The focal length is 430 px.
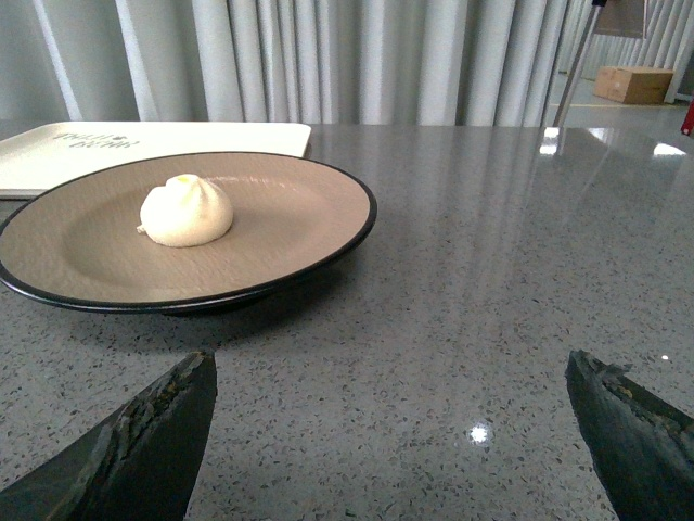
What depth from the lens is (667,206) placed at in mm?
404

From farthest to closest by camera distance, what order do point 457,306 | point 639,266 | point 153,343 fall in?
point 639,266, point 457,306, point 153,343

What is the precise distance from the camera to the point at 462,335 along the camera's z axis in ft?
0.777

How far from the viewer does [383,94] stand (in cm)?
67.5

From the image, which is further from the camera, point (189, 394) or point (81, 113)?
point (81, 113)

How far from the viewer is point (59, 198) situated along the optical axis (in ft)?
0.946

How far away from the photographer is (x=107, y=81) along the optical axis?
682 millimetres

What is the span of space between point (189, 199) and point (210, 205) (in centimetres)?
1.4

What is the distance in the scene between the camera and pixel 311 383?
0.671 feet

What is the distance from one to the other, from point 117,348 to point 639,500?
22.7cm

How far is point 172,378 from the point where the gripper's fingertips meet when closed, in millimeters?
45

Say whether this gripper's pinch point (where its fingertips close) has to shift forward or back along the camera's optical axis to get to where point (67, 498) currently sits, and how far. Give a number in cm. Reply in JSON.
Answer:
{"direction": "back", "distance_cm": 4.2}

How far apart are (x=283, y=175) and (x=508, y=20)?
47.8cm

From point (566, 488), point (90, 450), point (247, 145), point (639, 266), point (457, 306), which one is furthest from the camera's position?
point (247, 145)

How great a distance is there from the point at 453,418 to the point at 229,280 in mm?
140

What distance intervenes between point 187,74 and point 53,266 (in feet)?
1.824

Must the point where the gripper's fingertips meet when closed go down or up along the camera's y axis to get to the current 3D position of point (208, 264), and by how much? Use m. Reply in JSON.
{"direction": "up", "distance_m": 0.023}

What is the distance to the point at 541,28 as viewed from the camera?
62.2 cm

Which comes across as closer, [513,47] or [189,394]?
[189,394]

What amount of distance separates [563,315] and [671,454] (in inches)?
7.85

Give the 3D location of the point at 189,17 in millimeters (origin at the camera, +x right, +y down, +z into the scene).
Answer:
(-237, -371, 640)

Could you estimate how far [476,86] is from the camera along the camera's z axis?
67.7 centimetres

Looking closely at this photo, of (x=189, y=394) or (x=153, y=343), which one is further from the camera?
(x=153, y=343)

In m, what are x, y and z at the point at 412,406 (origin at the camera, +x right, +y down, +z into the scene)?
(0.029, 0.063, 0.194)

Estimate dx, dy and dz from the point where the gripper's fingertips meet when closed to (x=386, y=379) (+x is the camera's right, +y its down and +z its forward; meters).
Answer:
(0.011, 0.032, 0.108)

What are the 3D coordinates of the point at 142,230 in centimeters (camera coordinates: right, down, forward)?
(-13.9, -2.4, 29.2)

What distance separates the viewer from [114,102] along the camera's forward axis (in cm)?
69.9
